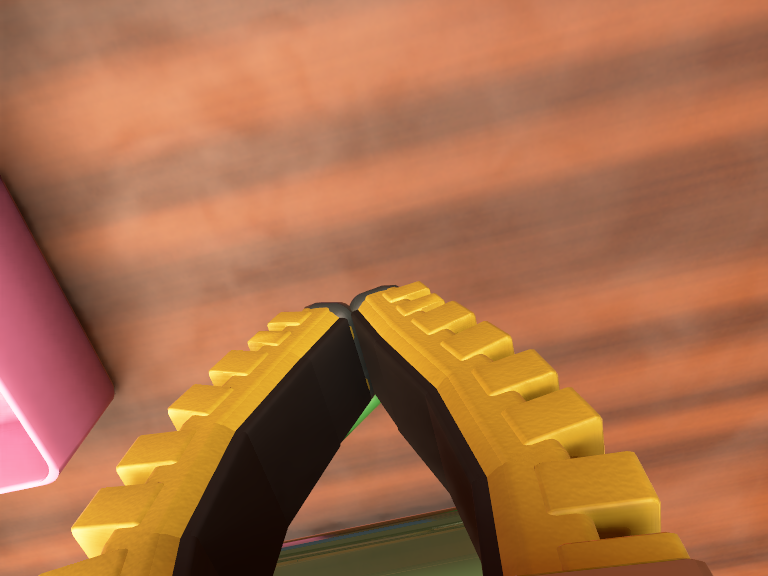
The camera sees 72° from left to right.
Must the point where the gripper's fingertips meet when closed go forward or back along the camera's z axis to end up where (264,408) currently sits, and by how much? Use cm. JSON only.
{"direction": "back", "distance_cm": 3.7}

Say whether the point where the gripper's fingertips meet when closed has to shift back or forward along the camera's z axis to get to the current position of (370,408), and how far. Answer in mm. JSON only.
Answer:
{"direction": "forward", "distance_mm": 85}

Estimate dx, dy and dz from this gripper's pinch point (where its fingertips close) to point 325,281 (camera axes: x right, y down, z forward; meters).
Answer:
(-0.017, -0.018, 0.072)

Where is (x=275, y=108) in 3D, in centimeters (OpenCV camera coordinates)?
(-3.8, -6.2, 18.4)

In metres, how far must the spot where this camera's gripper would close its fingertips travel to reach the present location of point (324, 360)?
0.021

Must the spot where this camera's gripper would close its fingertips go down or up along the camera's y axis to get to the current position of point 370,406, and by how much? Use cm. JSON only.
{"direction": "down", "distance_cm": 3.5}

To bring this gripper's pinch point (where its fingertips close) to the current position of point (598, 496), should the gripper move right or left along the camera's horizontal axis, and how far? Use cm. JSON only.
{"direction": "right", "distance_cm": 3.2}

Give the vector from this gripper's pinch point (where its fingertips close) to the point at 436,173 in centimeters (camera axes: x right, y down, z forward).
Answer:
(2.5, -5.8, 5.6)

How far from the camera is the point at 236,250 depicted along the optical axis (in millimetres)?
205

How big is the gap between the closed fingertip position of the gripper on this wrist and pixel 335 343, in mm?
17

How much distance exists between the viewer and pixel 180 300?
21.3 centimetres

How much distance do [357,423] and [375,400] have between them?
0.048 feet

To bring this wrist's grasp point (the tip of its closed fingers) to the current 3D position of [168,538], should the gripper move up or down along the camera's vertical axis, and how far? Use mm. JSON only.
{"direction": "down", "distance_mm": 21}

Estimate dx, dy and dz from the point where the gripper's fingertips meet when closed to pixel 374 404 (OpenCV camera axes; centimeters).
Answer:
(0.2, 3.4, 8.4)

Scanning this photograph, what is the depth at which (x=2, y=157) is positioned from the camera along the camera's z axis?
0.188m

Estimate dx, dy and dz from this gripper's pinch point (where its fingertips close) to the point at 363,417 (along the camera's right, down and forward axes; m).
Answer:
(-0.003, 0.040, 0.087)

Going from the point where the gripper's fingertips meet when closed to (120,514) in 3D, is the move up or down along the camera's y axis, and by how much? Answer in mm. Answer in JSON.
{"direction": "down", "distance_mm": 19}

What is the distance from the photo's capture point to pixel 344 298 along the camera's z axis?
0.215 metres
